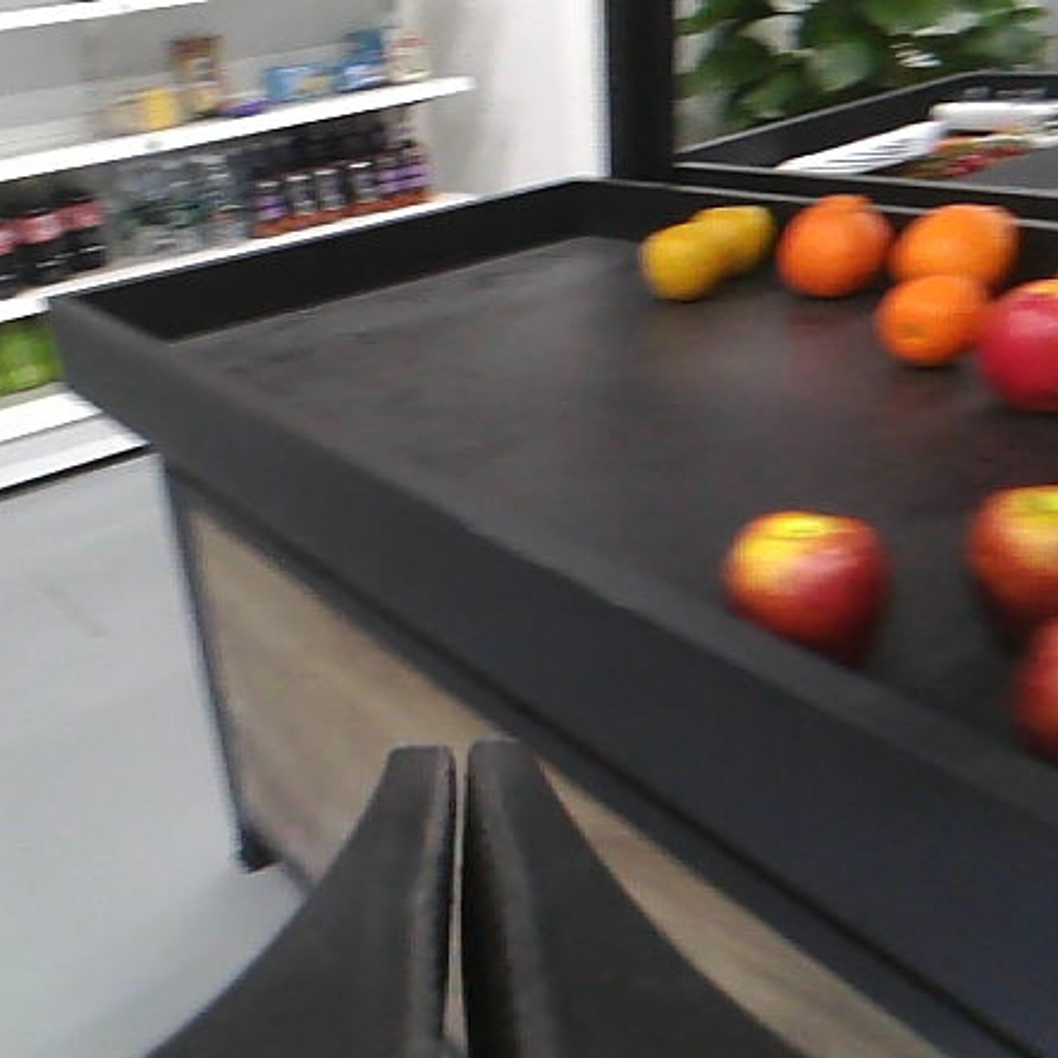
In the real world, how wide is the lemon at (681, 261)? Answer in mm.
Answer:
73
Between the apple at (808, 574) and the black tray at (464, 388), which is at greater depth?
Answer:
black tray
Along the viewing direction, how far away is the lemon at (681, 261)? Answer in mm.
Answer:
1041
